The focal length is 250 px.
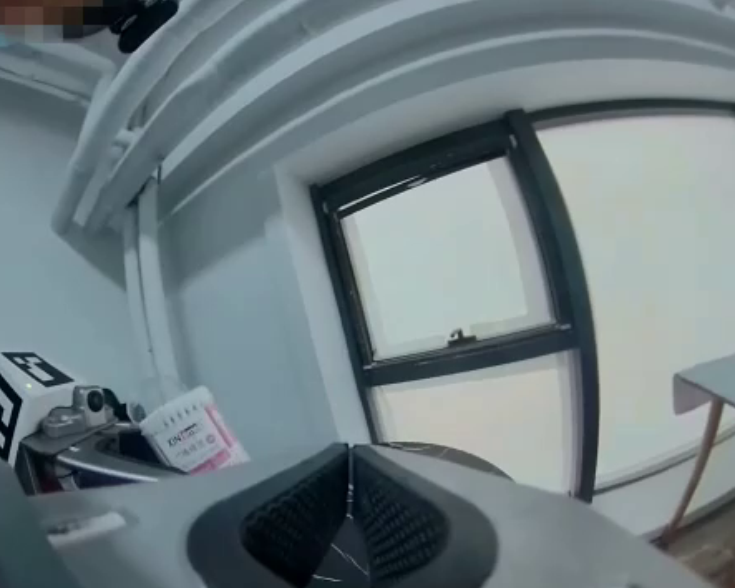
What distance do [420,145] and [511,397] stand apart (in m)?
1.13

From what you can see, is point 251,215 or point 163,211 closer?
point 251,215

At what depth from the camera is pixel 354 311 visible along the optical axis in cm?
108.2

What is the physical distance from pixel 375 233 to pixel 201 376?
3.528 feet

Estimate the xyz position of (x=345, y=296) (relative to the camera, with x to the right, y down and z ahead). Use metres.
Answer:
(-0.094, 0.011, 1.088)

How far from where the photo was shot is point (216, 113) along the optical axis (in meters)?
0.82

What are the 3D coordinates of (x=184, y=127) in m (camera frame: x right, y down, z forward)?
(-0.642, -0.622, 0.696)

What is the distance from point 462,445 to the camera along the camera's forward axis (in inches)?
39.03

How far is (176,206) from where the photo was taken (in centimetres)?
111.8

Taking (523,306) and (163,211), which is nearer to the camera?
(523,306)

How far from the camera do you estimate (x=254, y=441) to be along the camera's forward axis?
35.86 inches

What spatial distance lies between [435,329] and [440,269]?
0.840 feet

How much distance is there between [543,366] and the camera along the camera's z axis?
888 millimetres

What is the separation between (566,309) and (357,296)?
2.810ft

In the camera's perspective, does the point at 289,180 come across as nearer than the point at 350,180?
Yes

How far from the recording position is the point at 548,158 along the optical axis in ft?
2.66

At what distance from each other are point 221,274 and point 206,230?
0.25 meters

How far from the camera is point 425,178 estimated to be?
99.0cm

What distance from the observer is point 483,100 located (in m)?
0.77

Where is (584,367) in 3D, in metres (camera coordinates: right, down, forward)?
(0.831, 0.258, 0.761)

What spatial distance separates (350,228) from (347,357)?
0.59 meters
